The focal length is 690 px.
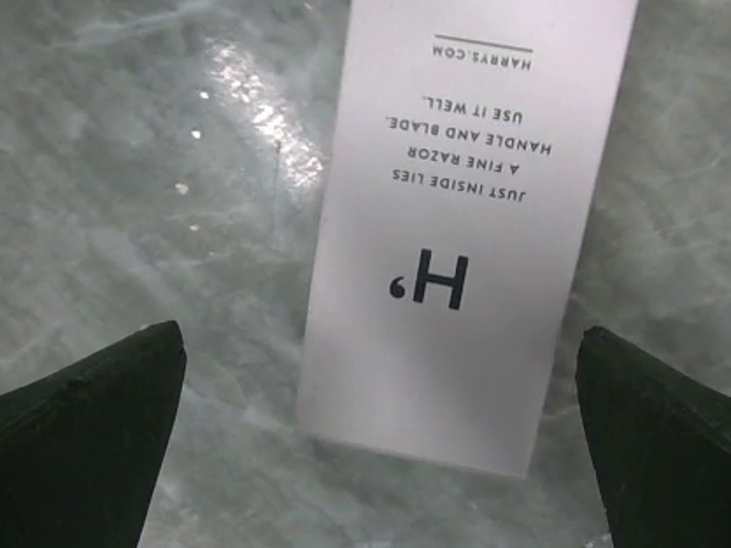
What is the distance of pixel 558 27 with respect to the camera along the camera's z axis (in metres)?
0.132

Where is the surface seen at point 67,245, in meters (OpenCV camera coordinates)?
(-0.086, -0.008, 0.202)

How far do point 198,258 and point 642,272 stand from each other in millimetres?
120

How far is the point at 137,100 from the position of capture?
0.613ft

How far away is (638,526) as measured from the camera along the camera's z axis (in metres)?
0.109

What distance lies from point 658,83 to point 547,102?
4.5cm

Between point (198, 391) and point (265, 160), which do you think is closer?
point (265, 160)

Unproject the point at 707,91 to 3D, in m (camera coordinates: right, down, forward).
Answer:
(0.083, -0.044, 0.161)

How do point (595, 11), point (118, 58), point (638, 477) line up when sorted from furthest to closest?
point (118, 58), point (595, 11), point (638, 477)

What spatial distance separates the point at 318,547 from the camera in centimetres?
21.3

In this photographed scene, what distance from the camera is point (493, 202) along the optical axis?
0.143 meters

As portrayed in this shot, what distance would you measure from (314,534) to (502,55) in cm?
15.2

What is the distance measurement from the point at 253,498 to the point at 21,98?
0.133 meters

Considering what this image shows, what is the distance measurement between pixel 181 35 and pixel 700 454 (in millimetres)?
156

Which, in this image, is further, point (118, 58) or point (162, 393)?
point (118, 58)

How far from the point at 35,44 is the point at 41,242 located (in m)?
0.055

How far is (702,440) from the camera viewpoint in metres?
0.085

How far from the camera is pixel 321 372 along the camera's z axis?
0.160 m

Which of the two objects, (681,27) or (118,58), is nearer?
(681,27)

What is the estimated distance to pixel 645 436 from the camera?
105 mm

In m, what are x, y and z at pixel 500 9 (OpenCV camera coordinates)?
(0.027, -0.052, 0.133)

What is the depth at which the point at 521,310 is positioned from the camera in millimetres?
148

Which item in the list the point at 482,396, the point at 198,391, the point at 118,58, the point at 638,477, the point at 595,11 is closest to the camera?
the point at 638,477
